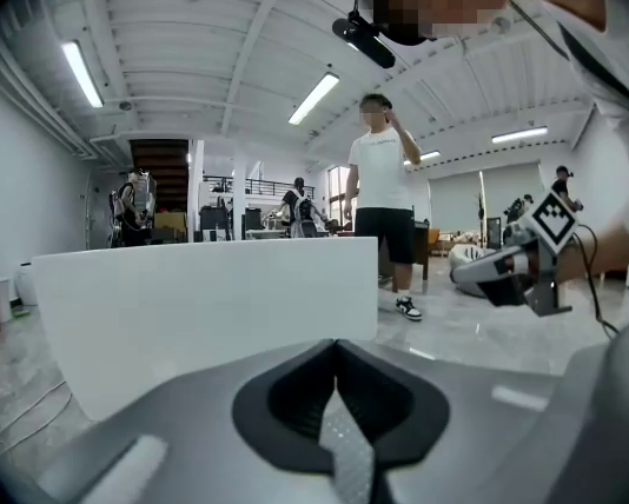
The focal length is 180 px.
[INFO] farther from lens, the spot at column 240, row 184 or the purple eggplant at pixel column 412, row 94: purple eggplant not visible
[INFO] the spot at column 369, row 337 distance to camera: 84.6 cm
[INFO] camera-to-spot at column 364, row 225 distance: 114.1 cm
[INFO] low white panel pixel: column 210, row 305
